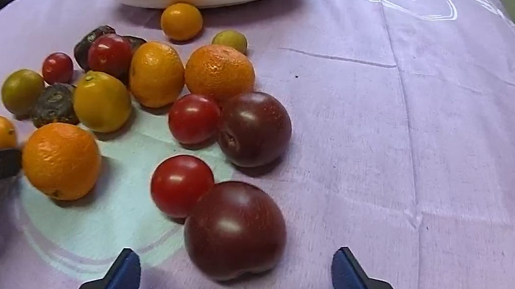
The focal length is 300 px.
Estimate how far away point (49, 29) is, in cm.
29.6
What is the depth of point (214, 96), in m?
0.174
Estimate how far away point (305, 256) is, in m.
0.132
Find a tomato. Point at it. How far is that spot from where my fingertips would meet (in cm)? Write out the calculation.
Where the fingertips would meet: at (239, 256), depth ≈ 12.9 cm
Tomato: at (182, 185), depth ≈ 13.1 cm
Ahead = object depth - fingertip depth = 13.1 - 12.9 = 0.2 cm
Right of the fingertips ≈ -2.5 cm
Down from the fingertips ≈ -3.1 cm
Straight-line distance = √(ahead² + right² + down²) = √(0.2² + (-2.5)² + (-3.1)²) = 4.0 cm
